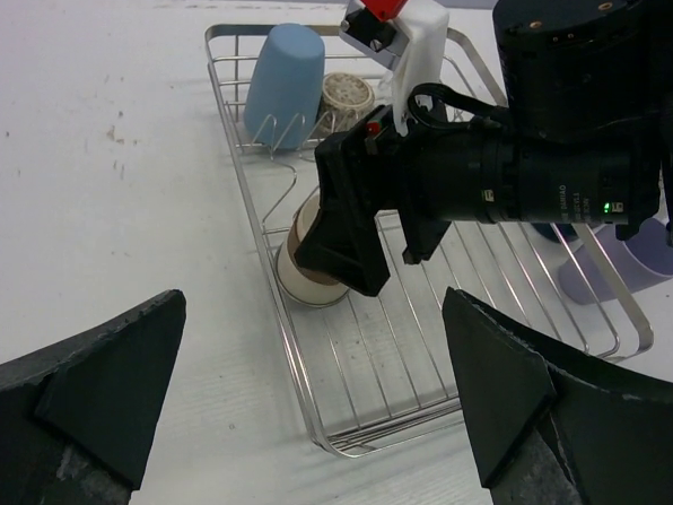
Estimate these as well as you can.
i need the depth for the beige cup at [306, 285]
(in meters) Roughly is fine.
approx. 0.37 meters
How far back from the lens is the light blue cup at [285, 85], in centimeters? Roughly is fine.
approx. 41 centimeters
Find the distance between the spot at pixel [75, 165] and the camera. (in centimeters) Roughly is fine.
approx. 43 centimeters
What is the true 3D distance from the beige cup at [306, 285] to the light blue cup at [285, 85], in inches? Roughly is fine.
approx. 8 inches
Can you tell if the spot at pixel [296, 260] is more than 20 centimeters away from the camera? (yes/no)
yes
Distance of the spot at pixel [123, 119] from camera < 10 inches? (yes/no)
no
